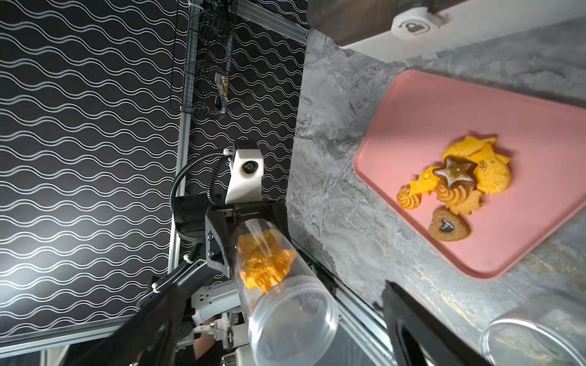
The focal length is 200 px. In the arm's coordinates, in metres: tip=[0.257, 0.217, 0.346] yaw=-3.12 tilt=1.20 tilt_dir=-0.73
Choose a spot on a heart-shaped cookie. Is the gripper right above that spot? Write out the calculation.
Heart-shaped cookie: pixel (448, 227)
Where the gripper would land: (528, 258)
Gap right in the picture: about -0.073 m
Gap up in the picture: about 0.034 m
Picture right, in the arm's axes = (cos(yaw), sin(yaw)) = (cos(-3.12), sin(-3.12)) = (-1.000, -0.022)
Picture up, in the arm's axes = (-sin(yaw), cos(yaw)) = (0.022, -1.000)
Move = gap right * picture right + gap up * picture up = -0.073 * (-1.000, -0.022) + 0.034 * (0.022, -1.000) = (0.074, -0.032) m
Target = tip + move = (0.257, 0.217) + (0.074, -0.032) = (0.331, 0.185) m
Length of the move = sqrt(0.074^2 + (-0.032)^2) = 0.081 m
Lined up (within 0.02 m)? 0.081 >= 0.02, so no
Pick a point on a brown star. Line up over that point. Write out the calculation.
Brown star: pixel (454, 173)
Where the gripper would land: (528, 258)
Gap right in the picture: about -0.042 m
Gap up in the picture: about 0.103 m
Picture right, in the arm's axes = (cos(yaw), sin(yaw)) = (cos(-3.12), sin(-3.12)) = (-1.000, -0.022)
Picture up, in the arm's axes = (-sin(yaw), cos(yaw)) = (0.022, -1.000)
Move = gap right * picture right + gap up * picture up = -0.042 * (-1.000, -0.022) + 0.103 * (0.022, -1.000) = (0.044, -0.102) m
Target = tip + move = (0.257, 0.217) + (0.044, -0.102) = (0.301, 0.115) m
Length of the move = sqrt(0.044^2 + (-0.102)^2) = 0.111 m
Already lined up (within 0.02 m)? 0.111 >= 0.02, so no
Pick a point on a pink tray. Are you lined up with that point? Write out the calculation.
Pink tray: pixel (434, 109)
Where the gripper would land: (528, 258)
Gap right in the picture: about -0.068 m
Gap up in the picture: about 0.219 m
Picture right, in the arm's axes = (cos(yaw), sin(yaw)) = (cos(-3.12), sin(-3.12)) = (-1.000, -0.022)
Picture up, in the arm's axes = (-sin(yaw), cos(yaw)) = (0.022, -1.000)
Move = gap right * picture right + gap up * picture up = -0.068 * (-1.000, -0.022) + 0.219 * (0.022, -1.000) = (0.073, -0.218) m
Target = tip + move = (0.257, 0.217) + (0.073, -0.218) = (0.330, -0.001) m
Length of the move = sqrt(0.073^2 + (-0.218)^2) = 0.230 m
Lined up (within 0.02 m)? 0.230 >= 0.02, so no
